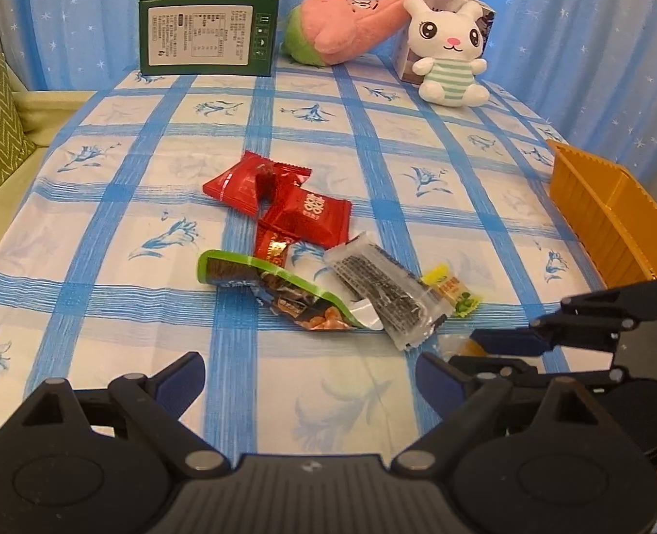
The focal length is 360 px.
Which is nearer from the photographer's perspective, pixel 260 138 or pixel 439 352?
pixel 439 352

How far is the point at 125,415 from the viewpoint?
0.070 meters

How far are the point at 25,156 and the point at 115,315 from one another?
1.017 m

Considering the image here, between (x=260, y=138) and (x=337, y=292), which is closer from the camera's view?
(x=337, y=292)

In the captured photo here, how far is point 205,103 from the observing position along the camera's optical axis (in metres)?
0.387

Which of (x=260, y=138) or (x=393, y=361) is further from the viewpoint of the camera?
(x=260, y=138)

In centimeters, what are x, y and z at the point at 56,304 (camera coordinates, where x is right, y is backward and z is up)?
(-18.0, -19.1, -2.5)

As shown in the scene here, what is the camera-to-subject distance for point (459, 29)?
42.6 cm

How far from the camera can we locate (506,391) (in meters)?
0.083

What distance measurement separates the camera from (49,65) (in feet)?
2.555

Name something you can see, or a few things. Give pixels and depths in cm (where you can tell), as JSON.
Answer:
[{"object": "small box", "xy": [446, 0], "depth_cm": 44.6}, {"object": "orange tray", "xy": [621, 218]}, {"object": "white bunny plush", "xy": [449, 54], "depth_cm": 44.9}, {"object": "green box", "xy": [209, 29], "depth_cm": 40.3}, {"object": "pink-green plush", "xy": [345, 29], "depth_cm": 46.6}]

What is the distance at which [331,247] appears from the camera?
26.3 cm

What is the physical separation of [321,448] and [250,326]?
8.4cm

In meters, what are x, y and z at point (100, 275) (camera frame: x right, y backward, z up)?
(-0.157, -0.214, -0.006)

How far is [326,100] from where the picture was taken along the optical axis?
0.438 m

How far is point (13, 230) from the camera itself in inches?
8.40

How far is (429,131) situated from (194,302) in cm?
35.9

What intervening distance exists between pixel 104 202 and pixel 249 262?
0.163 meters
